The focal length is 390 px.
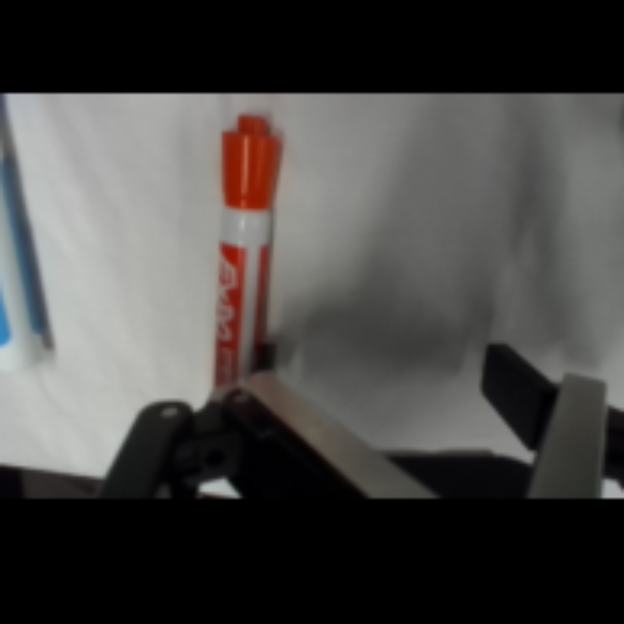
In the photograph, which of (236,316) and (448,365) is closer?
(236,316)

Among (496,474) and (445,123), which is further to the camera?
(445,123)

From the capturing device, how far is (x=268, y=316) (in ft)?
0.51

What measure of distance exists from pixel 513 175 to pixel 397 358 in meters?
0.08

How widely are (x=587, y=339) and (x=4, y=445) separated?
0.26m

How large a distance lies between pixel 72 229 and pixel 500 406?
16.5 cm

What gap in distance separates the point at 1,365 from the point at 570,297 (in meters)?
0.22

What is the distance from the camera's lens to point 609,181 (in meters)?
0.14

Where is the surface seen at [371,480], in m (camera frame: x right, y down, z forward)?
(0.011, 0.032, 0.074)

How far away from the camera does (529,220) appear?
140 mm

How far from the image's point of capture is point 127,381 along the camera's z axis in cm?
16.8

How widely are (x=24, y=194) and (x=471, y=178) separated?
159mm

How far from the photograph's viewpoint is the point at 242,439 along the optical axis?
101 millimetres

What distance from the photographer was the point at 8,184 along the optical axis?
0.13 m

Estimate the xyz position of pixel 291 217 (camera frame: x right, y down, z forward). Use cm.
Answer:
(-0.8, -3.4, 14.0)

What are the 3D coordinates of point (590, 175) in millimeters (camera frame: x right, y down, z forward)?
(95, -47, 134)

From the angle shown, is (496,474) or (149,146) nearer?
(496,474)

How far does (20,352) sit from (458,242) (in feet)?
0.56

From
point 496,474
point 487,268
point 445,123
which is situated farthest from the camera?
point 487,268

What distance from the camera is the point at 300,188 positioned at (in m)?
0.14

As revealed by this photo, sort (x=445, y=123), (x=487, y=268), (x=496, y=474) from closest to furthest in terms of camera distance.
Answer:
(x=496, y=474) → (x=445, y=123) → (x=487, y=268)

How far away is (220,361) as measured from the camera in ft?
0.48

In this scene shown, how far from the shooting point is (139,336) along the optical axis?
6.26 inches
